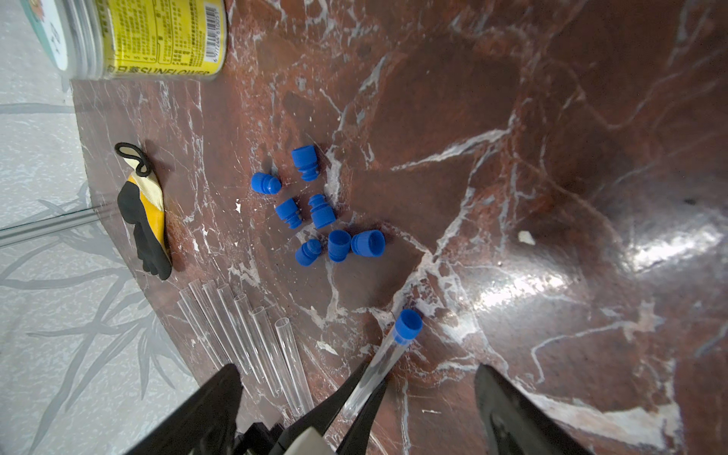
How much lateral travel brings the tool tip in line with the jar seen at (102, 38)? A rough figure will do. -> 5 in left
What advance is still needed to bring the fingertips level with the jar seen at (102, 38)? A rough figure will do. -> About 4 in
on the wrist cam picture how far up or down is the jar seen at (102, 38) from where the fingers aim
A rough figure will do. -> 4 in up
Looking at this frame, how far are the fingertips from the blue stopper seen at (367, 242)? A rough figure will do. -> About 3 in
